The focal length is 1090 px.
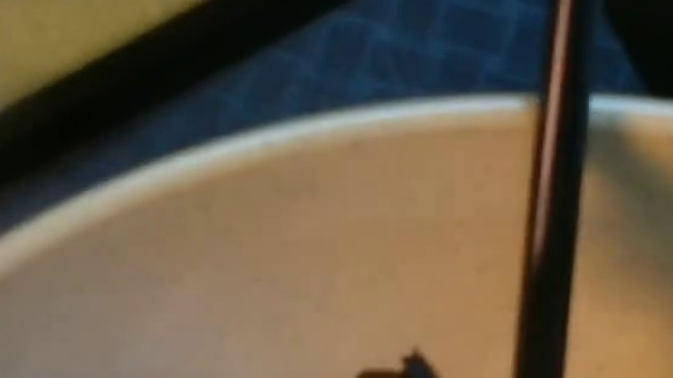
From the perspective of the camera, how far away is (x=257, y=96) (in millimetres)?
206

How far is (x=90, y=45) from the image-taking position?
21.0 centimetres

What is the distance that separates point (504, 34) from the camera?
0.680 feet

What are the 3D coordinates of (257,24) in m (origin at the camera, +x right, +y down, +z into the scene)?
(-0.015, -0.031, 0.204)

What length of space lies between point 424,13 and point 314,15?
21mm

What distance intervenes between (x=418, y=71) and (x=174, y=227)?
86 mm

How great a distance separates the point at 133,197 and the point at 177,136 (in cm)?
7.9

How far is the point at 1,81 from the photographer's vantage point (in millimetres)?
210

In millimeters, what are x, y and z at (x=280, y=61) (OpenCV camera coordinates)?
(-11, -24, 206)

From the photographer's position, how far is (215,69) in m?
0.20

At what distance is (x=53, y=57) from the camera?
0.689ft

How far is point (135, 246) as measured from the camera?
133 millimetres

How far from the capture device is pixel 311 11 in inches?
8.08

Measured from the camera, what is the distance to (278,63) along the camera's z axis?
206 millimetres

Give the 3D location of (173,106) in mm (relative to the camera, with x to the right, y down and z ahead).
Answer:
(-31, -16, 205)
